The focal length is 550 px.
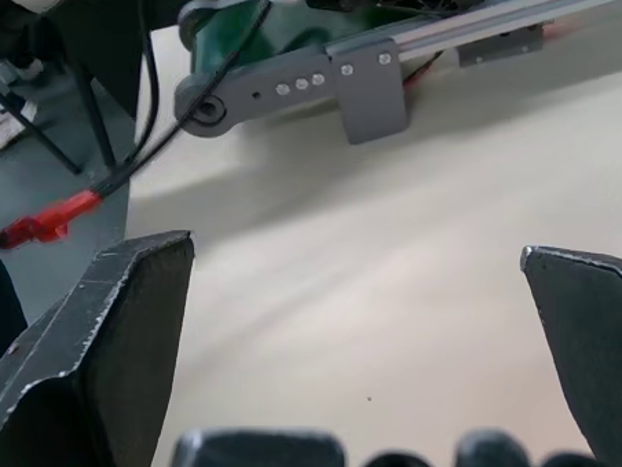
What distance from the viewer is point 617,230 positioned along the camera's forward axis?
0.26 m

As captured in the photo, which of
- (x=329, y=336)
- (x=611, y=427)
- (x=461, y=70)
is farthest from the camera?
(x=461, y=70)

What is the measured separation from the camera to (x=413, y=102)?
1.212 feet

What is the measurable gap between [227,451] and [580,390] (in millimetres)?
61

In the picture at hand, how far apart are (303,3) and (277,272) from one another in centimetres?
17.9

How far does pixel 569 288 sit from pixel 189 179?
0.31 m

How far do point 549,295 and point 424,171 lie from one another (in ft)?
0.78

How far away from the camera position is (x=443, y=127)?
34.7 centimetres

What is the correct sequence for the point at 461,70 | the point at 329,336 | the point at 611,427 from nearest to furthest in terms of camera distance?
1. the point at 611,427
2. the point at 329,336
3. the point at 461,70

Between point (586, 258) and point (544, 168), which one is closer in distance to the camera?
point (586, 258)

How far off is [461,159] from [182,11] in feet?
0.70

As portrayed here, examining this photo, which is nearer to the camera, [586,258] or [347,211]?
[586,258]

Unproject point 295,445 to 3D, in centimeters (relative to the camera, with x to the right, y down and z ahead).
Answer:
(-0.1, 1.9, 4.9)

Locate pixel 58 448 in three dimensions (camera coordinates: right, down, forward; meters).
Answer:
(-0.028, 0.024, 0.061)

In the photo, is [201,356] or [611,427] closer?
[611,427]

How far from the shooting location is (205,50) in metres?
0.34

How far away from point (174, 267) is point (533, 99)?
1.037 ft

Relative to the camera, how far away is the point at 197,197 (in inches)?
14.00

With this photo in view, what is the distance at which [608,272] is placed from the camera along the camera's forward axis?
7.7 cm

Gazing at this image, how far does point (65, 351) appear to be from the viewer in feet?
0.20

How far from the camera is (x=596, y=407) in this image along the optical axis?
7.9 cm

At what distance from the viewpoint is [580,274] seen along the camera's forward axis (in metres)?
0.09

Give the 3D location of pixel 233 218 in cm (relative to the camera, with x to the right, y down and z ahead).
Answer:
(-4.8, -0.9, 33.6)
